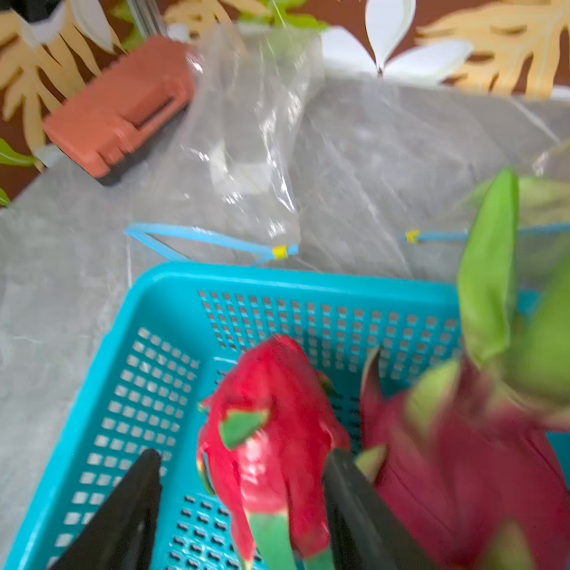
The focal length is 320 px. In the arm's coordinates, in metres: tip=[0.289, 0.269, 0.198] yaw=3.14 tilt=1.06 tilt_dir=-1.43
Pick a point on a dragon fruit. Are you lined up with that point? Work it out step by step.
Dragon fruit: at (271, 432)
Where the gripper would land if lowered vertically: (280, 482)
Gap right in the image ≈ -0.003 m
Gap up in the image ≈ 0.021 m
Image right, in the arm's axes = (cos(yaw), sin(yaw)) = (cos(3.14), sin(3.14)) = (-1.000, 0.002)
Image up, in the arm's axes = (-sin(yaw), cos(yaw)) = (-0.002, -1.000)
Move = gap right · image right + gap up · image up = -0.003 · (-1.000, 0.002) + 0.021 · (-0.002, -1.000) = (0.003, -0.021) m
New position = tip + move = (0.289, 0.269) + (0.003, -0.021) = (0.292, 0.248) m
Length of the move = √(0.003² + (-0.021)²) = 0.021 m
Lined up (within 0.02 m)? 0.021 ≥ 0.02, so no
